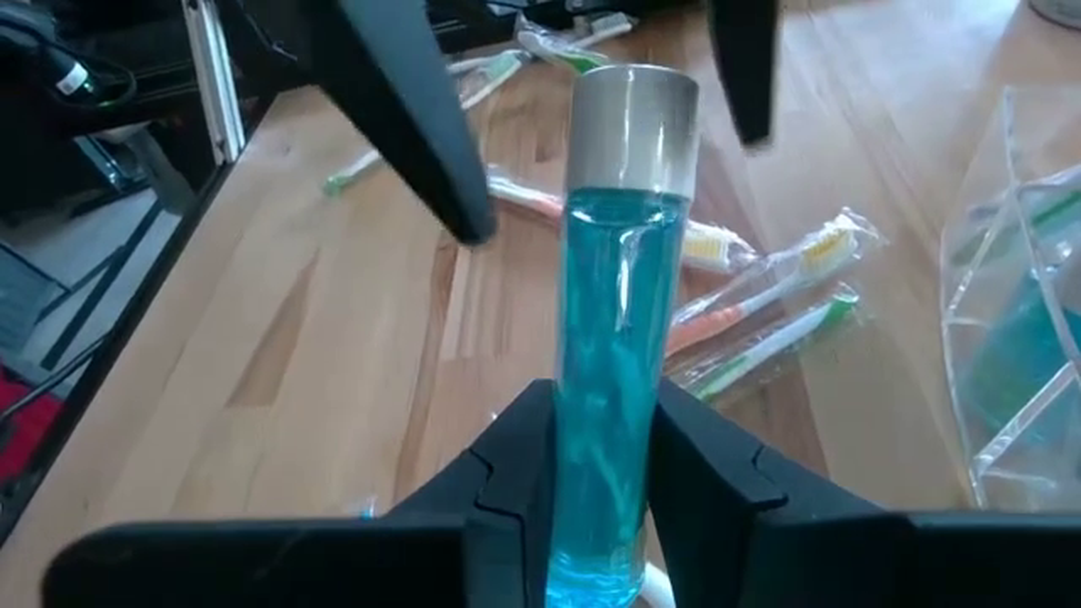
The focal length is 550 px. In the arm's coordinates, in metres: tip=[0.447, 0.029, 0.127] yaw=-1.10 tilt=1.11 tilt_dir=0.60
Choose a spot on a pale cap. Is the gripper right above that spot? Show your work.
Pale cap: at (637, 103)
Going straight down, the gripper lands at: (604, 395)
Offset right in the picture ≈ 0.015 m
Offset up in the picture ≈ 0.021 m
Picture right, in the arm's axes = (cos(yaw), sin(yaw)) = (cos(-1.10), sin(-1.10)) = (0.454, -0.891)
Picture up, in the arm's axes = (-sin(yaw), cos(yaw)) = (0.891, 0.454)
Move = offset right · picture right + offset up · picture up = 0.015 · (0.454, -0.891) + 0.021 · (0.891, 0.454) = (0.026, -0.004) m
Target = tip + move = (0.447, 0.029) + (0.026, -0.004) = (0.473, 0.025) m
Length of the move = √(0.026² + (-0.004)²) = 0.026 m
Lined up (within 0.02 m)? 0.026 ≥ 0.02, so no
